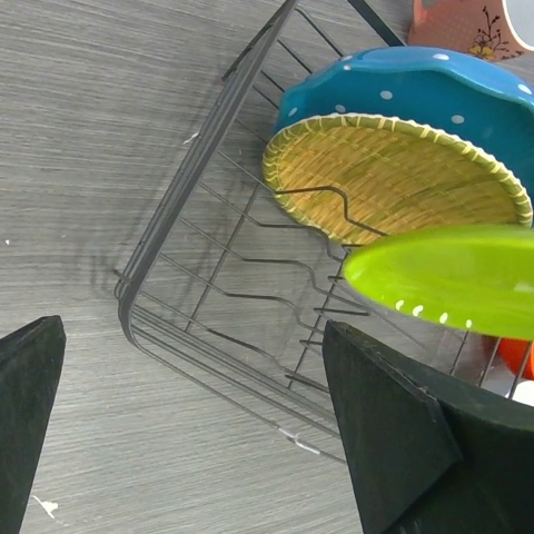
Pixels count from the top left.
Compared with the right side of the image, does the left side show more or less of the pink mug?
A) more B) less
B) less
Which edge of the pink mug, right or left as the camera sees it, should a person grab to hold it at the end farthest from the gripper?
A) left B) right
B) right
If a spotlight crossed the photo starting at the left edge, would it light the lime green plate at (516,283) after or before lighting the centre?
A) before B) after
B) after
